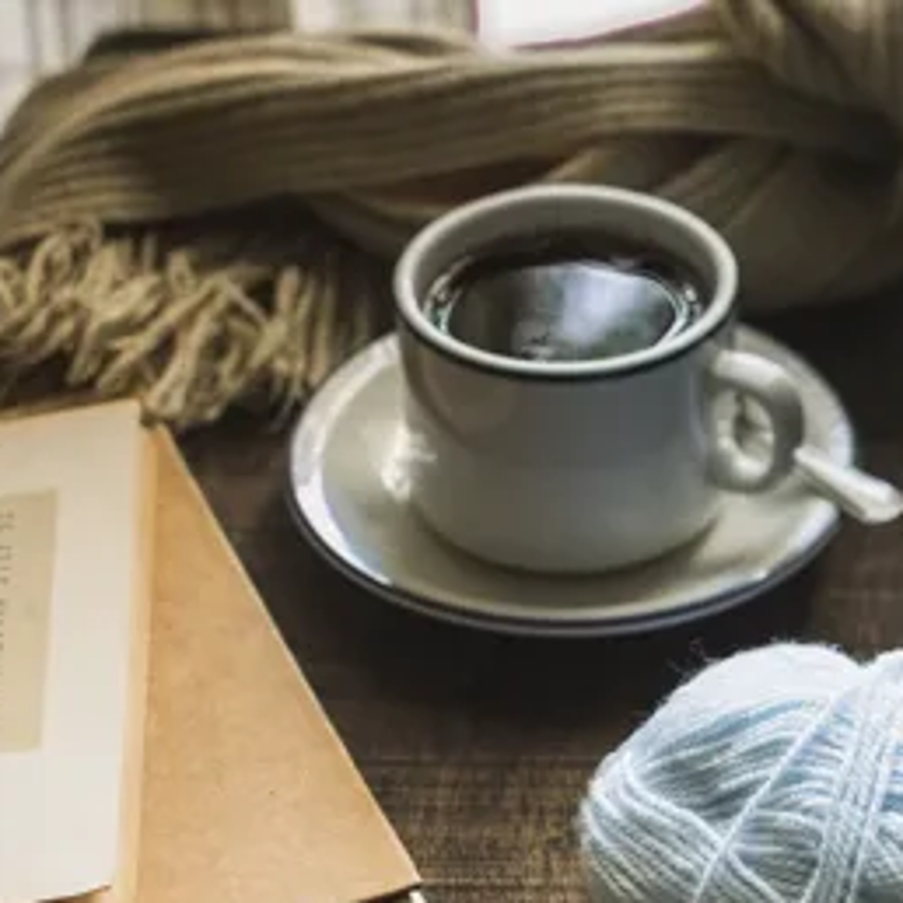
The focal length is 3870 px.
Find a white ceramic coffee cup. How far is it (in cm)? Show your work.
Location: (582, 414)
Opposite edges: (397, 309), (768, 488)
Apparent size = sqrt((768 - 397)^2 + (488 - 309)^2) = 412 px
Actual size ≈ 9.8 cm
Depth = focal length * actual size / apparent size = 3870 * 9.8 / 412 = 92.1 cm
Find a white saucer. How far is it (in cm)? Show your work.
Location: (537, 603)
Opposite edges: (292, 498), (824, 540)
Apparent size = sqrt((824 - 292)^2 + (540 - 498)^2) = 534 px
Actual size ≈ 13.0 cm
Depth = focal length * actual size / apparent size = 3870 * 13.0 / 534 = 94.2 cm
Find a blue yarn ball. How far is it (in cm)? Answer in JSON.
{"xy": [876, 876], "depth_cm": 80.4}
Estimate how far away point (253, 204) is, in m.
1.019
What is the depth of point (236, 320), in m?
0.992
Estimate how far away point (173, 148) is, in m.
1.002
